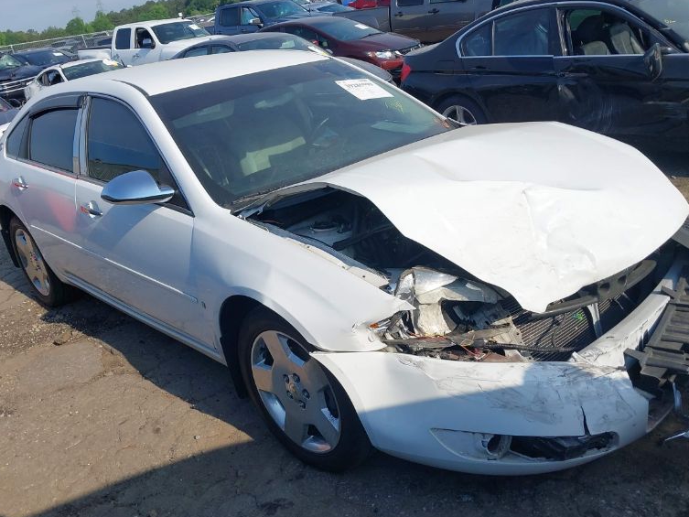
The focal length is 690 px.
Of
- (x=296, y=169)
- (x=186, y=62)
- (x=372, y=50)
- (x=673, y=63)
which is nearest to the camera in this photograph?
(x=296, y=169)

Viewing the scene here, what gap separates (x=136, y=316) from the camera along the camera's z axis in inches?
160

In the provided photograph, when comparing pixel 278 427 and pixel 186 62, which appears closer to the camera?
pixel 278 427

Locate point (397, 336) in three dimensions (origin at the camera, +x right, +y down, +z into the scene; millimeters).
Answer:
(208, 305, 2727)

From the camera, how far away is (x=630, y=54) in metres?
5.93

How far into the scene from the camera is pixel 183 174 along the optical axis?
340 centimetres

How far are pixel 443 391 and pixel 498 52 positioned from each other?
5.11 m

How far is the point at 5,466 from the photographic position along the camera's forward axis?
3.53m

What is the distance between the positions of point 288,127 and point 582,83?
3466mm

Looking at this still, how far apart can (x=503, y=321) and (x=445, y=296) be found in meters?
0.26

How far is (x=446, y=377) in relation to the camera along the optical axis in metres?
2.52

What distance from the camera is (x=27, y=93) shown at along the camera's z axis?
1381 centimetres

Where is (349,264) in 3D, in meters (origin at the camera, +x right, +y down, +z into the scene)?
(0.02, 0.03, 2.86)

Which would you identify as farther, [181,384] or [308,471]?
[181,384]

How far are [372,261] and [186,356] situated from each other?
171 centimetres

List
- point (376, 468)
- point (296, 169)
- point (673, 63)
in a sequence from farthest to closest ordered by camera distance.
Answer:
1. point (673, 63)
2. point (296, 169)
3. point (376, 468)

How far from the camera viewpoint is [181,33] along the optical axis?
654 inches

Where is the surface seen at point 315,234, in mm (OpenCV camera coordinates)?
(-140, -113, 3292)

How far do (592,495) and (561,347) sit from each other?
22.8 inches

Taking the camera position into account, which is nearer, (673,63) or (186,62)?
(186,62)

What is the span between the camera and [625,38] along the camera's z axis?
20.0ft

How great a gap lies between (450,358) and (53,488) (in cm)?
206

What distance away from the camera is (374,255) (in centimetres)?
316
